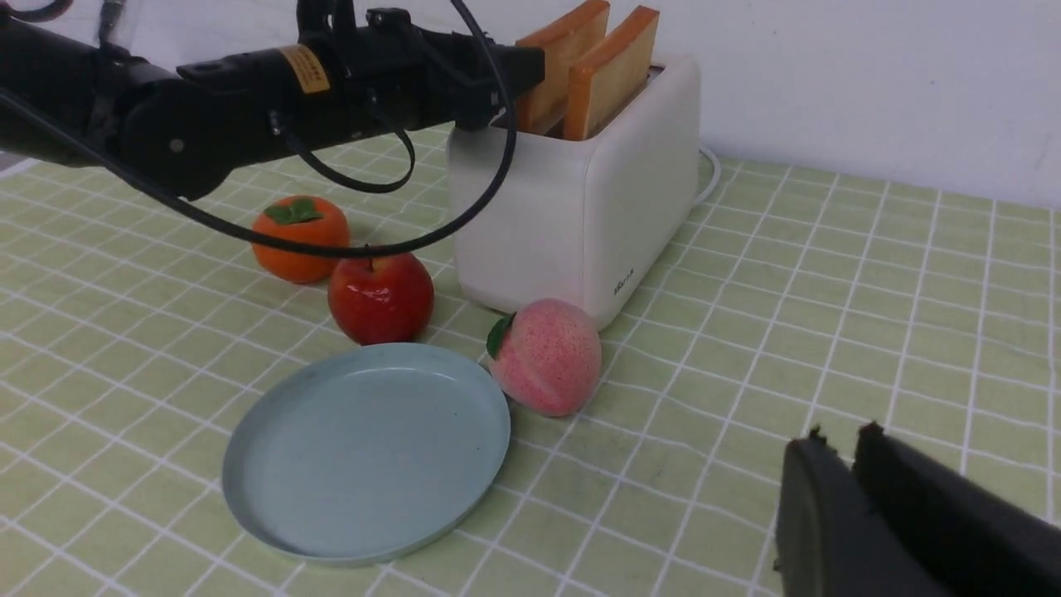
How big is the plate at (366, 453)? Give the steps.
Actual span ≈ 18.4 cm
Edge pixels: (233, 514), (504, 396)
Apparent span = sqrt((504 - 233)^2 + (514 - 396)^2) = 296 px
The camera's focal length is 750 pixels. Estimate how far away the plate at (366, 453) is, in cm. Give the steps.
Depth = focal length * actual span / apparent span = 750 * 18.4 / 296 = 46.6 cm
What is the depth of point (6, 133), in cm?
32.8
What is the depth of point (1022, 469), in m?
0.465
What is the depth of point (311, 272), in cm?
65.9
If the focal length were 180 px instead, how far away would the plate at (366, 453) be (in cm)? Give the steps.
Depth = focal length * actual span / apparent span = 180 * 18.4 / 296 = 11.2 cm
